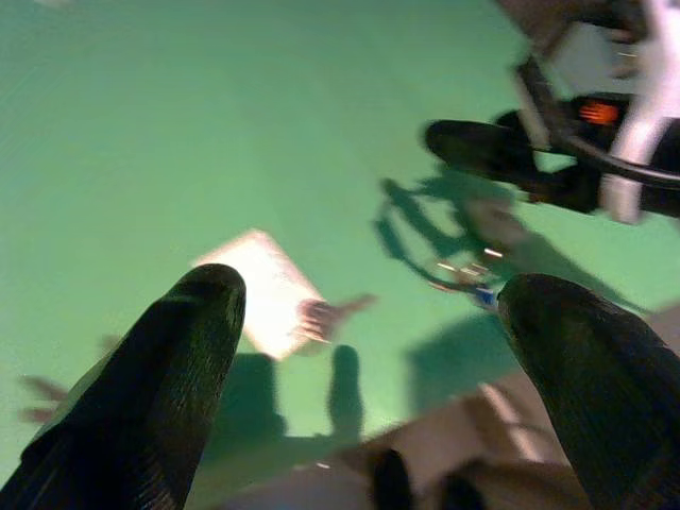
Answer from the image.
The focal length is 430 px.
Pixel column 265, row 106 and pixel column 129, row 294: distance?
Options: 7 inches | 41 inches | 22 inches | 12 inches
7 inches
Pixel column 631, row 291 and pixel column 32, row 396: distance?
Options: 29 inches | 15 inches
15 inches
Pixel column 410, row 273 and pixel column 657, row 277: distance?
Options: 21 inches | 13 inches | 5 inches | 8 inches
8 inches
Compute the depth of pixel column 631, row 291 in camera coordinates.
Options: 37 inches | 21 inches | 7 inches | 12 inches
12 inches
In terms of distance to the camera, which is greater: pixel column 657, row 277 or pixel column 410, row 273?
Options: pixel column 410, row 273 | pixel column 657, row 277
pixel column 657, row 277
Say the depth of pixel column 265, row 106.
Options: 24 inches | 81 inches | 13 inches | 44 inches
13 inches
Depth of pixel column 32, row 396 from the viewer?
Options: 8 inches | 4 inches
8 inches
